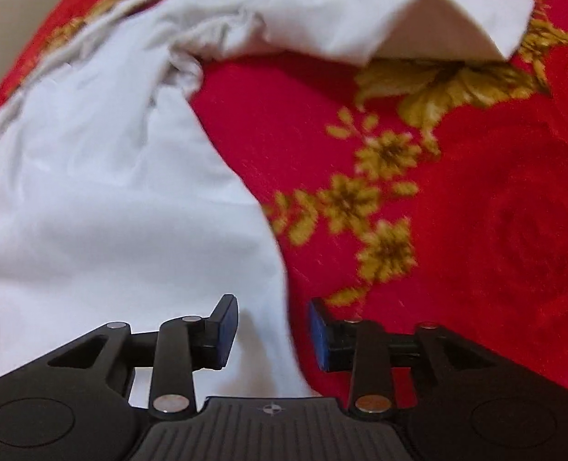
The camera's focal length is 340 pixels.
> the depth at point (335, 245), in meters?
Its depth is about 0.182 m.
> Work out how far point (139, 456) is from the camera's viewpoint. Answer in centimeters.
About 4.2 cm from the camera.
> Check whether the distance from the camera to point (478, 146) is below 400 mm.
Yes
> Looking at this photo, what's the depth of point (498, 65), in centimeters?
Estimated at 19.1 cm.
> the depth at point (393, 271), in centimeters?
Depth: 16.9 cm.
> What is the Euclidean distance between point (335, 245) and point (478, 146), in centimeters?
Roughly 10.6 cm.
